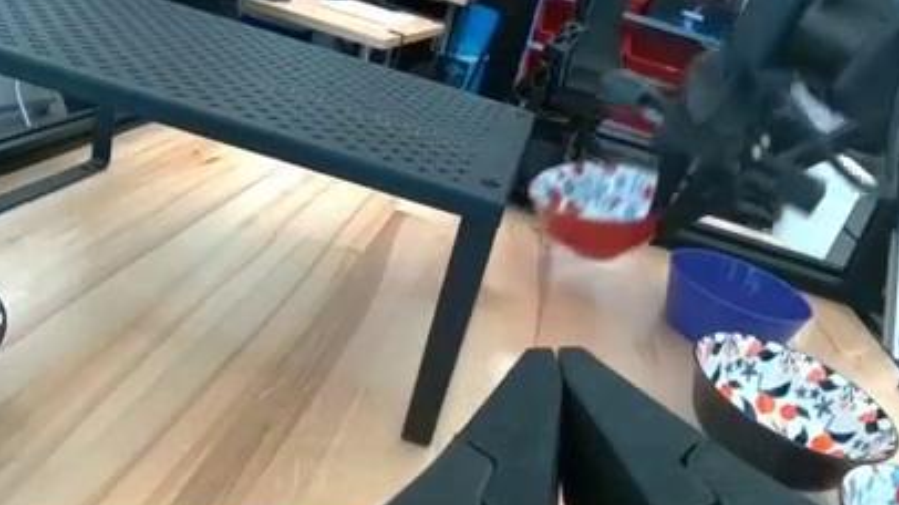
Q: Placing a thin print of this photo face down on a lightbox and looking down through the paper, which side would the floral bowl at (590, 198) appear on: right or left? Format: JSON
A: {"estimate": "left"}
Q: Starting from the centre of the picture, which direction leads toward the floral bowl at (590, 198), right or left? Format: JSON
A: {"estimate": "right"}
